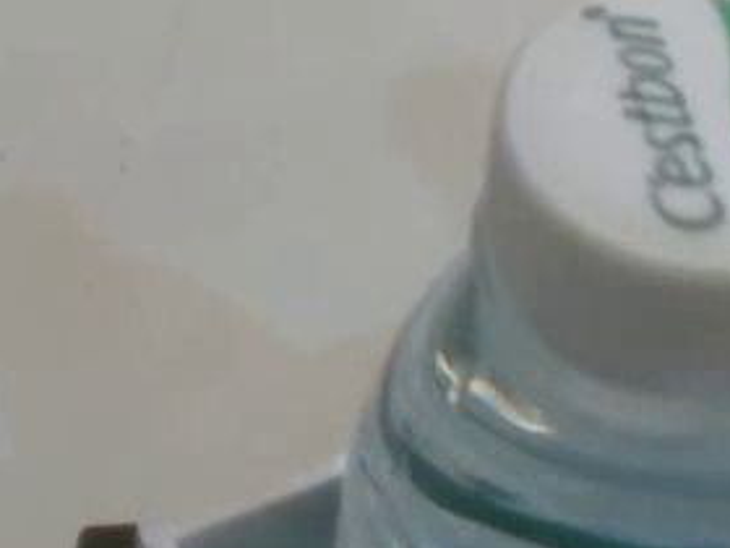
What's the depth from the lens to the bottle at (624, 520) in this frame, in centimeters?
Looks like 15.5cm.

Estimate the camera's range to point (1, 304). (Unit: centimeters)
About 34.1cm.

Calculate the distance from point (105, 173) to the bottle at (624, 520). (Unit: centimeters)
roughly 23.0cm

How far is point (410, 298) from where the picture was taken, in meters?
I'd say 0.346m.

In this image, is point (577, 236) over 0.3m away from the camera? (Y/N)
N

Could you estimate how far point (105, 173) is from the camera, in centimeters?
36.3cm from the camera.

